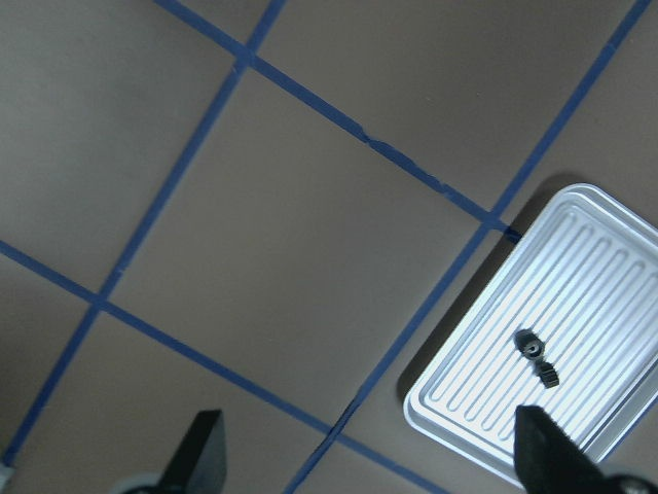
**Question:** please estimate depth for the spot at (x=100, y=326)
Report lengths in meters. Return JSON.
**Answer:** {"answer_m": 0.419}

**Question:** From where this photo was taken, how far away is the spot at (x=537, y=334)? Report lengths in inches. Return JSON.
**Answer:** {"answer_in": 16.9}

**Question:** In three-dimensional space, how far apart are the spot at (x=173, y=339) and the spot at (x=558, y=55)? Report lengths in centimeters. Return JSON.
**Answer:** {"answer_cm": 39.8}

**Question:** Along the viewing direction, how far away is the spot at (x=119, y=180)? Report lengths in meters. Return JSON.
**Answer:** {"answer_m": 0.390}

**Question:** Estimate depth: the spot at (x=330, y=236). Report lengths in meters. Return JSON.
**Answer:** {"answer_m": 0.405}

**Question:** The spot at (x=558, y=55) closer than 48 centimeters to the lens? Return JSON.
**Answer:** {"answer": true}

